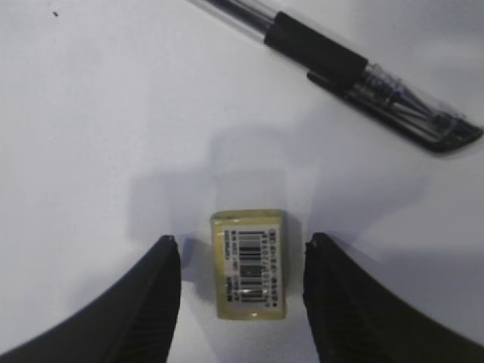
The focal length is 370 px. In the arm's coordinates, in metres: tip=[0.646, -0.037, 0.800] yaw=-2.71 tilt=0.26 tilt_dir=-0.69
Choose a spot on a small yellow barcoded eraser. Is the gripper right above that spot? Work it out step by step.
Small yellow barcoded eraser: pixel (249, 274)
Going straight down, the gripper lands at: (239, 245)
Offset right in the picture ≈ 0.004 m
Offset up in the picture ≈ -0.006 m
Picture right, in the arm's axes = (cos(yaw), sin(yaw)) = (cos(-2.71), sin(-2.71)) = (-0.908, -0.418)
Picture up, in the arm's axes = (-sin(yaw), cos(yaw)) = (0.418, -0.908)
Move = offset right · picture right + offset up · picture up = 0.004 · (-0.908, -0.418) + (-0.006) · (0.418, -0.908) = (-0.006, 0.004) m
New position = tip + move = (0.646, -0.037) + (-0.006, 0.004) = (0.640, -0.033) m
Distance to move = √((-0.006)² + 0.004²) = 0.007 m
Lined up (within 0.02 m)? 0.007 < 0.02, so yes
